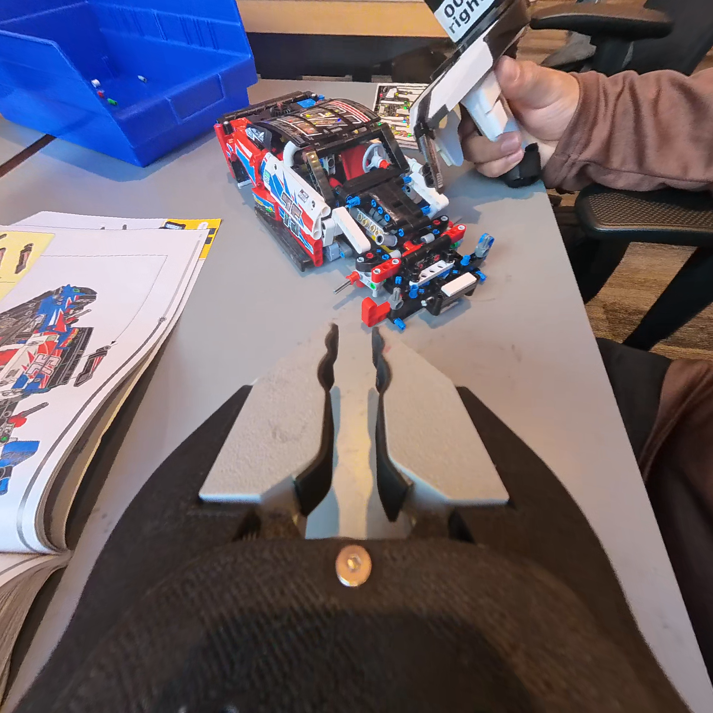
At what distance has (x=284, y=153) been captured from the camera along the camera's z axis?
23.1 cm

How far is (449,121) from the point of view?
247 mm

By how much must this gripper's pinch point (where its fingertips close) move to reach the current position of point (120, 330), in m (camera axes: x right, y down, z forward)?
(-0.164, -0.003, 0.056)

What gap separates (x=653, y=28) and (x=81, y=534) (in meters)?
1.035

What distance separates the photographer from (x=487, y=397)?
0.184 metres

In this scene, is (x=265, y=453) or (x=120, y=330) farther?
(x=120, y=330)

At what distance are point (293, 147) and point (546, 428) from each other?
0.858 feet

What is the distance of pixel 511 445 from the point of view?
0.076 meters

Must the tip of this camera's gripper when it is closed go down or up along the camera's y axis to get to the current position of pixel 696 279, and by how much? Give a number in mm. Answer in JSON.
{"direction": "up", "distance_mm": 67}

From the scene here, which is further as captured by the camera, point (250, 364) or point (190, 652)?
point (250, 364)

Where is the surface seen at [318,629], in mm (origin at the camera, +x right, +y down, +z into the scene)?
(-5, 39, 43)

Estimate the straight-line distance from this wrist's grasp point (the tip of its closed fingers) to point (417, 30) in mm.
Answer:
495

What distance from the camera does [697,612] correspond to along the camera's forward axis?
18.3cm

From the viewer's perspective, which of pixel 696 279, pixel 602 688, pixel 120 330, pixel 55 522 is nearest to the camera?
pixel 602 688

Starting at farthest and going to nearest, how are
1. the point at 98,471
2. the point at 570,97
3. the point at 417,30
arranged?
1. the point at 417,30
2. the point at 570,97
3. the point at 98,471

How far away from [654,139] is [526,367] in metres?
0.246

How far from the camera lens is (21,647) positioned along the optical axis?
12.7 cm

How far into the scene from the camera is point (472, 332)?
0.210 metres

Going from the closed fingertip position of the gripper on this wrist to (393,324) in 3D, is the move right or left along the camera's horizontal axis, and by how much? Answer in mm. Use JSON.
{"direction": "right", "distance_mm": 27}

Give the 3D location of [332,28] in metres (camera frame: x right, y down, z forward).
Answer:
(-0.032, -0.449, 0.409)

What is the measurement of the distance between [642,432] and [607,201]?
0.209m

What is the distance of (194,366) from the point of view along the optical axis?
19.9cm

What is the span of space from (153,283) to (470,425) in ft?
0.854

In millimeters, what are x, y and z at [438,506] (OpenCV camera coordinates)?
(17, 32, 63)

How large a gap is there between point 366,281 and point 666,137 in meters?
0.289

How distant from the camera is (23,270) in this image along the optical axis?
9.74 inches

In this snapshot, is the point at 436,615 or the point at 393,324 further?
the point at 393,324
